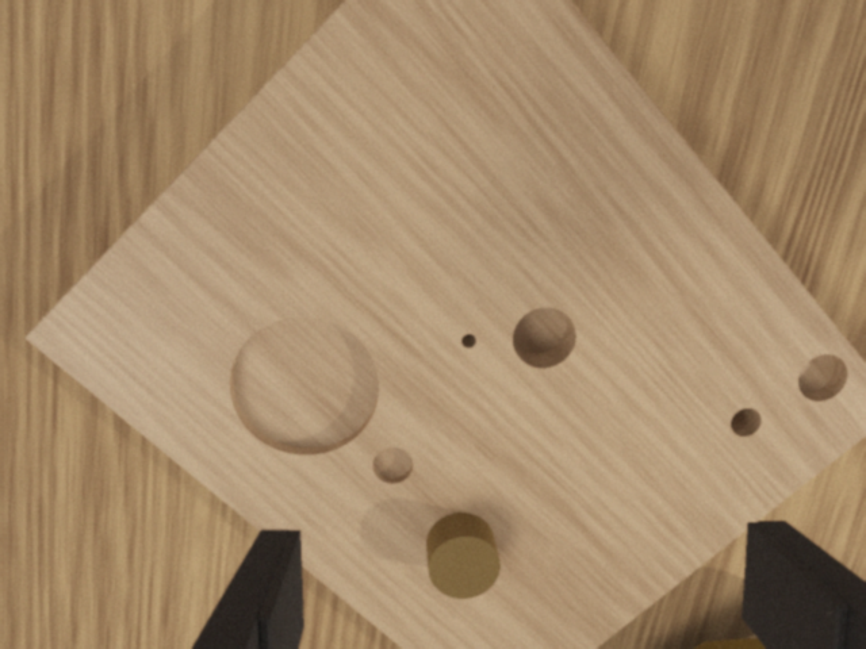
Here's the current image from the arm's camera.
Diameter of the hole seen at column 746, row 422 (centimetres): 1
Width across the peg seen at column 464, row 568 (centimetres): 2
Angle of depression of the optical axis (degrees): 73
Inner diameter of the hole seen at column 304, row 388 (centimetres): 5
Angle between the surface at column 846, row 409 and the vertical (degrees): 90
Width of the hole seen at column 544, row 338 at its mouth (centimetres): 2
